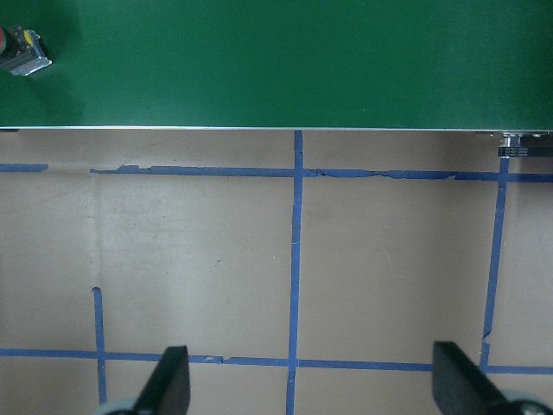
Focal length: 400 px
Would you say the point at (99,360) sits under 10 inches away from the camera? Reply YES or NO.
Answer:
NO
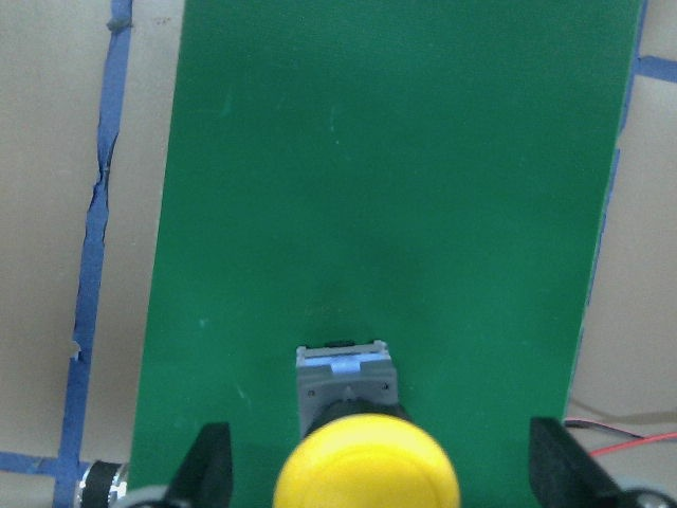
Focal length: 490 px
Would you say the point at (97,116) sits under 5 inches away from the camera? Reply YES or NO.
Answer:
NO
